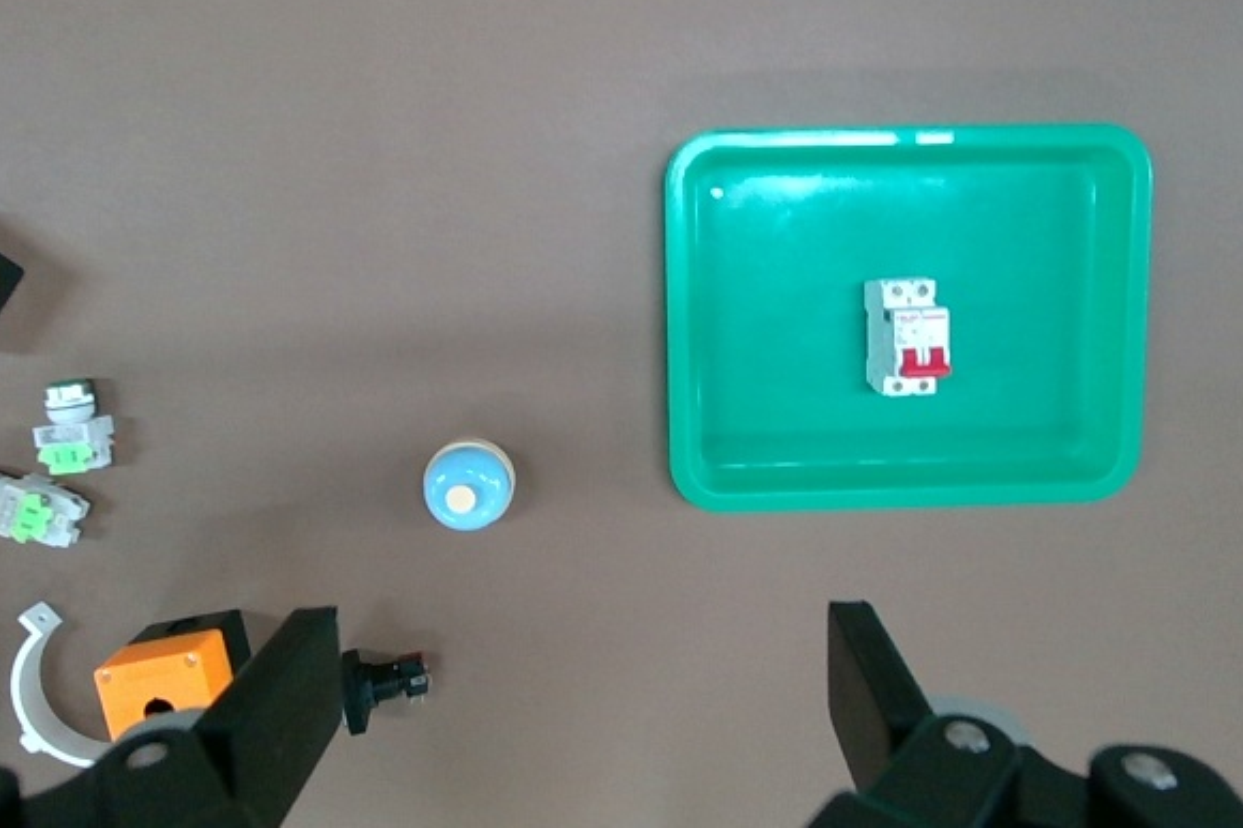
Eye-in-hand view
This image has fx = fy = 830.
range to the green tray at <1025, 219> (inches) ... 23.1
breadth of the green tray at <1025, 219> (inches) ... 13.1
